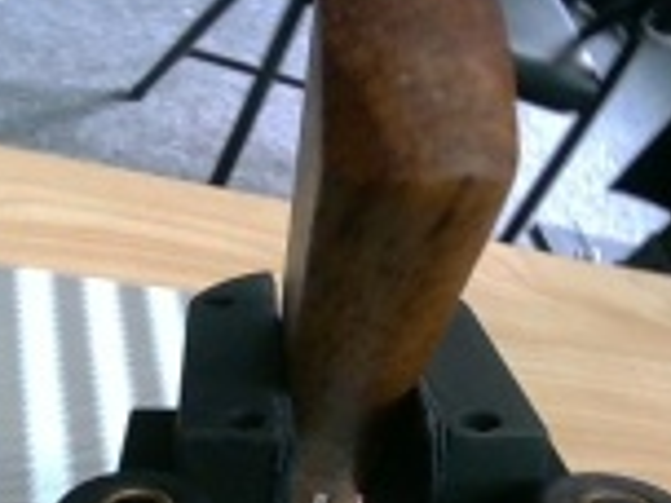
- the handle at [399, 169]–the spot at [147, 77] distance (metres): 1.378
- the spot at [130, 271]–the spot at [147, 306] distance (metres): 0.016
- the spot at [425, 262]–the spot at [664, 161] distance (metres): 1.713
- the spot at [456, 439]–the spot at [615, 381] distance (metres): 0.373
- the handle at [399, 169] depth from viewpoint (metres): 0.065
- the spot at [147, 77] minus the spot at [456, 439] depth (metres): 1.313
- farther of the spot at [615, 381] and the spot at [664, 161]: spot at [664, 161]
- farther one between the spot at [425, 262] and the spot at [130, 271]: spot at [130, 271]
